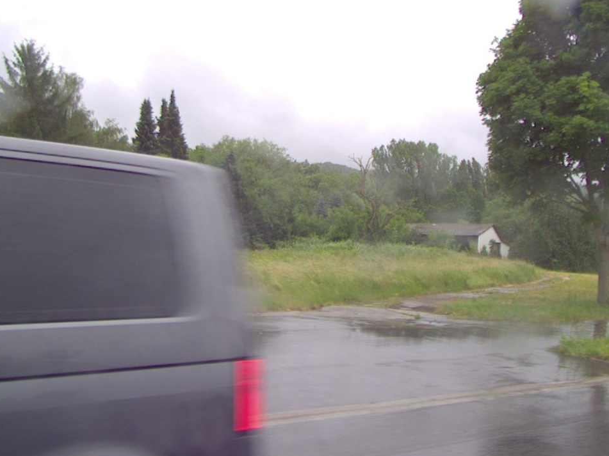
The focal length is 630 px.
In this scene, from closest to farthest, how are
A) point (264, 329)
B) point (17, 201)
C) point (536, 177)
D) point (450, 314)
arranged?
point (264, 329) → point (450, 314) → point (536, 177) → point (17, 201)

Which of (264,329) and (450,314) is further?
(450,314)

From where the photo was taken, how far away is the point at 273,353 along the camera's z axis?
2604 mm

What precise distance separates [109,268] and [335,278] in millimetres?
1393

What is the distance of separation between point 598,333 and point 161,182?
5213 centimetres

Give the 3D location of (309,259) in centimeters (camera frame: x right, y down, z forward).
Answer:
(2, 14, 286)

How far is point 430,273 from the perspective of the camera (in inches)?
1125

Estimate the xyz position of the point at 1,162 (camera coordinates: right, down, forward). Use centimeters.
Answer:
(-2532, -535, 5108)

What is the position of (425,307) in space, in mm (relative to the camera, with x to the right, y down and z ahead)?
(3345, 2174, 17927)

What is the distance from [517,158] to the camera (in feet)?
67.6

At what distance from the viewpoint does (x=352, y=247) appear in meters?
3.03

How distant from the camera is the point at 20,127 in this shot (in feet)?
175

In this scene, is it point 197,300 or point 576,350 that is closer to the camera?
point 197,300

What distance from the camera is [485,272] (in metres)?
37.1

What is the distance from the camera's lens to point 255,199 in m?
77.2

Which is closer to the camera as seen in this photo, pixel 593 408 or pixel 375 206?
pixel 593 408

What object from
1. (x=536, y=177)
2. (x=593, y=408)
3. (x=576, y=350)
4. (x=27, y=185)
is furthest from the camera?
(x=27, y=185)

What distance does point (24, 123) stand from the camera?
176ft

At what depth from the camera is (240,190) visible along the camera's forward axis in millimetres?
72947

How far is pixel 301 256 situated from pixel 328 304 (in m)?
0.25

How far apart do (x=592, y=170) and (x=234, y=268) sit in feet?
69.6

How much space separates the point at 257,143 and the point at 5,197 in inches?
1308

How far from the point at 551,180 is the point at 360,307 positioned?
62.8ft
